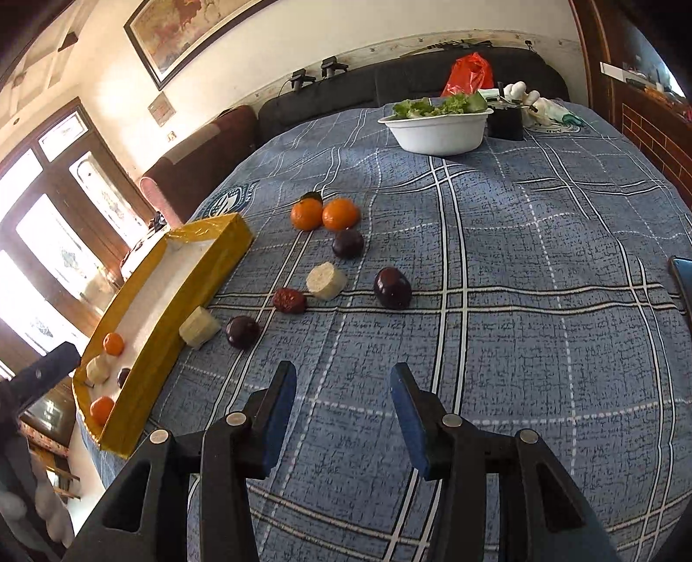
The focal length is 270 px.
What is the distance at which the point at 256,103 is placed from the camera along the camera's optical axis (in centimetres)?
159.3

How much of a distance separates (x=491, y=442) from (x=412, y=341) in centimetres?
10.1

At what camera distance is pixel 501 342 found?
13.8 centimetres

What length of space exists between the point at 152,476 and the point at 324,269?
0.606 ft

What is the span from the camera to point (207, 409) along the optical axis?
176mm

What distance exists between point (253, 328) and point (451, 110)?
33.6 centimetres

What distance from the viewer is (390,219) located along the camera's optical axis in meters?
0.245

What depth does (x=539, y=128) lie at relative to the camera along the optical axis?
282 millimetres

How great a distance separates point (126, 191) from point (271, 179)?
3.325m

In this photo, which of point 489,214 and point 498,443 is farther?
point 489,214

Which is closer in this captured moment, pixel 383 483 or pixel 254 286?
pixel 383 483

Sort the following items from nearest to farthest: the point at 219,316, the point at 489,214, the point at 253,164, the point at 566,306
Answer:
the point at 566,306 < the point at 489,214 < the point at 219,316 < the point at 253,164

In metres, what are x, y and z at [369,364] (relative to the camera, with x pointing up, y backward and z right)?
(-0.053, -0.163, 0.015)

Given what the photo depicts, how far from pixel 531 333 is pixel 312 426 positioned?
146 millimetres

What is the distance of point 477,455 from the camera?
56mm

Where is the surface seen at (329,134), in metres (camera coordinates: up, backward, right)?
(0.334, -0.541, -0.036)

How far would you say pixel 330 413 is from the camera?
0.482 ft

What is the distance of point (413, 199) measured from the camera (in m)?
0.262

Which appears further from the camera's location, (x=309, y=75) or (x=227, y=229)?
(x=309, y=75)

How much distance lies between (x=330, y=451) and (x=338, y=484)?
2.1cm

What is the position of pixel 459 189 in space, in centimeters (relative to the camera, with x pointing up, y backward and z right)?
(9.2, -23.8, 11.2)

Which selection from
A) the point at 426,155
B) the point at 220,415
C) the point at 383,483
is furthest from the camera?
the point at 426,155

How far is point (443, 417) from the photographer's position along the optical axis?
76 mm
